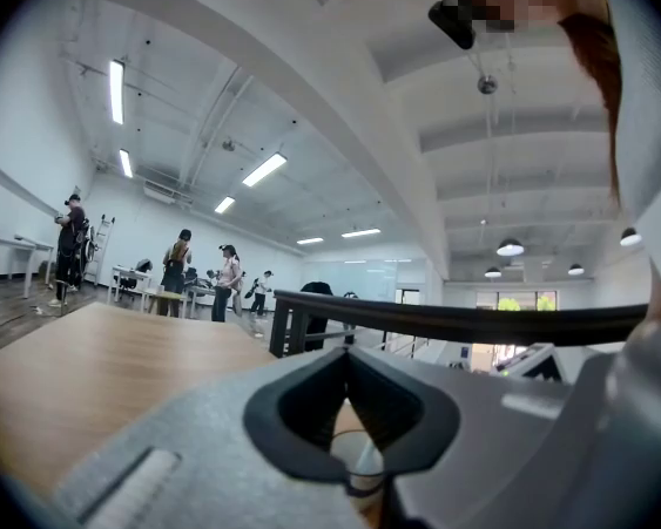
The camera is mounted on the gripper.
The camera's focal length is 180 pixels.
Q1. Ranking the surface at <311, 174> and the surface at <449, 223> by distance from the camera, which comes out farther? Tell me briefly.
A1. The surface at <449, 223> is farther.

Q2. Looking at this photo, would you say the surface at <404, 144> is nearer to the camera than the surface at <265, 196>? True or false?
A2. true

Q3. Is it the case that the surface at <281, 197> lies farther from the camera than the surface at <369, 168>? True or false?
A3. true

Q4. The surface at <208, 208> is less than 3 m from camera, true? True or false?
A4. false

